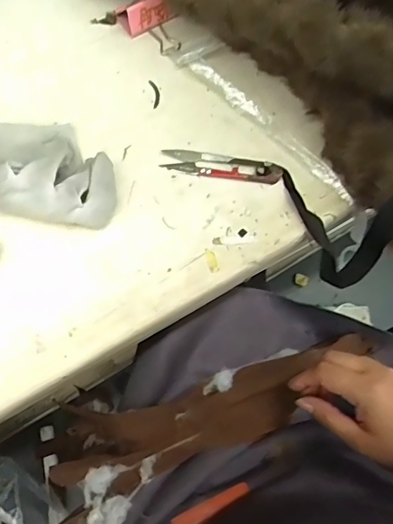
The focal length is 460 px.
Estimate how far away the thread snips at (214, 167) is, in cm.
38.8
